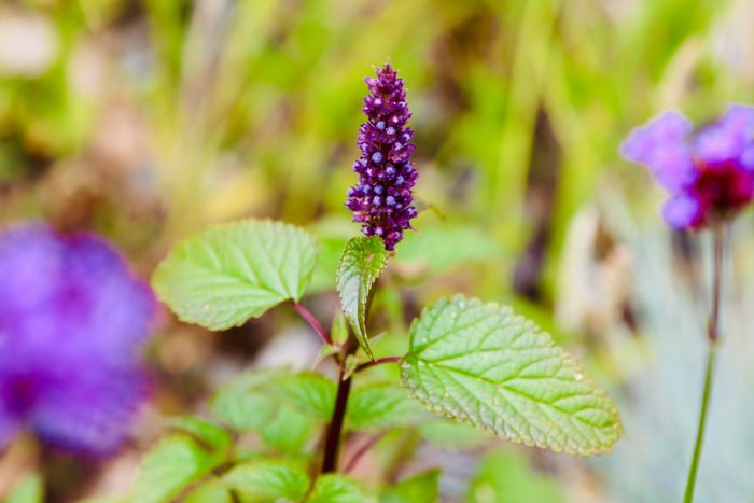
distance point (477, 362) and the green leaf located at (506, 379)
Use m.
0.008
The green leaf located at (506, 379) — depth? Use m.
0.240
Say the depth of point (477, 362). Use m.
0.240
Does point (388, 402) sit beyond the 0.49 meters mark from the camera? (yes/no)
No
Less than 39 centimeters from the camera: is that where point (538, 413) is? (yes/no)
Yes
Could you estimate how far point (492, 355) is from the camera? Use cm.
24.1
